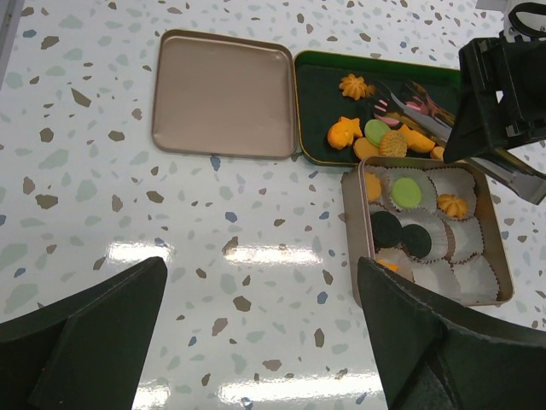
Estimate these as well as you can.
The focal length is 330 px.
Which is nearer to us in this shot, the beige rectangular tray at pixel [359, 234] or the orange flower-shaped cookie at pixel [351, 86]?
the beige rectangular tray
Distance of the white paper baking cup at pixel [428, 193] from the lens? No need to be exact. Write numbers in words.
eighteen inches
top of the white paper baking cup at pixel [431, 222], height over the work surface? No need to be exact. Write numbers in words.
one inch
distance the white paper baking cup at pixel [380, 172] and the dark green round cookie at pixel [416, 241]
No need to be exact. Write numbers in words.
four inches
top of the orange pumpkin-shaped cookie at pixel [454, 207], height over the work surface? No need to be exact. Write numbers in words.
one inch
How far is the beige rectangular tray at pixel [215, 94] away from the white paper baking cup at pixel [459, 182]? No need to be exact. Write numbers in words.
fourteen inches
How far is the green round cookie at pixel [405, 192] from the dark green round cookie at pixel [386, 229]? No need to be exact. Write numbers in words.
three inches
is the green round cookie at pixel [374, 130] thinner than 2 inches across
yes
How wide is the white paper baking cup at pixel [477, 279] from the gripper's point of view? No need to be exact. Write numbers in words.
two inches
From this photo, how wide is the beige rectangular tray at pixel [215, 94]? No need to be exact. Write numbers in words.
seven inches
